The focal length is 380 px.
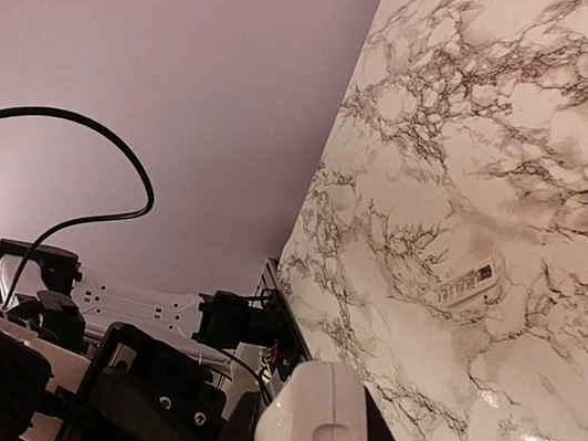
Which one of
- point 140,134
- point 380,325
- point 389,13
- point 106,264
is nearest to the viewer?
point 380,325

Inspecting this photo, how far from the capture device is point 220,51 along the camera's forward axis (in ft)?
2.187

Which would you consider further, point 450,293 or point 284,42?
point 284,42

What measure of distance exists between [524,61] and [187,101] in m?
0.581

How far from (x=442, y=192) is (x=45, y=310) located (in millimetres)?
355

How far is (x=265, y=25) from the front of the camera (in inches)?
26.43

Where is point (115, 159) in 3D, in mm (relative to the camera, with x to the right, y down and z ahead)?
(-346, -117, 678)

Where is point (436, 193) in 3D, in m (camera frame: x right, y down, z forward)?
(0.140, -0.026, 0.357)

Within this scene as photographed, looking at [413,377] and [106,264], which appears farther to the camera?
[106,264]

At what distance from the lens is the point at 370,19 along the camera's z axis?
2.318ft

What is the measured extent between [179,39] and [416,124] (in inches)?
18.88

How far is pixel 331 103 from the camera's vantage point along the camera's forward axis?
74.1cm

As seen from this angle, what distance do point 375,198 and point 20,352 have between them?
1.386 feet

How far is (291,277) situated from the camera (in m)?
0.667

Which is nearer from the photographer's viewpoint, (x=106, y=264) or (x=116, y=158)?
(x=116, y=158)

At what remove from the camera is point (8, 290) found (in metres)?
0.293

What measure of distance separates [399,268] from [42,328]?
12.92 inches

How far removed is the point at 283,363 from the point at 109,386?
18.02 inches

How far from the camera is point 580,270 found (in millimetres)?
191

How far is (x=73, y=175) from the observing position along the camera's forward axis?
665mm

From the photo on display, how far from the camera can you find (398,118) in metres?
0.468

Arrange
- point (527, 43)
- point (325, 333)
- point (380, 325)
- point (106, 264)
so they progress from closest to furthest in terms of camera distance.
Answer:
point (527, 43) < point (380, 325) < point (325, 333) < point (106, 264)

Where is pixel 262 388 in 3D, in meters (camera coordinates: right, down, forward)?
(-0.054, 0.290, 0.614)
